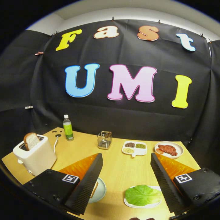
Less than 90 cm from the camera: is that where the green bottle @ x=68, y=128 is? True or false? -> True
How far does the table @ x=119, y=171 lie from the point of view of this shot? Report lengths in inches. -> 15.1 in
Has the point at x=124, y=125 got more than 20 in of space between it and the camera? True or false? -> True
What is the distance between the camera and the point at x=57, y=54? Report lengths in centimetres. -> 79.4 cm
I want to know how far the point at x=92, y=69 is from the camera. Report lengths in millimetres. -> 728 mm
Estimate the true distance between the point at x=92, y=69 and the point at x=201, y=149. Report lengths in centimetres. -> 126.3 cm
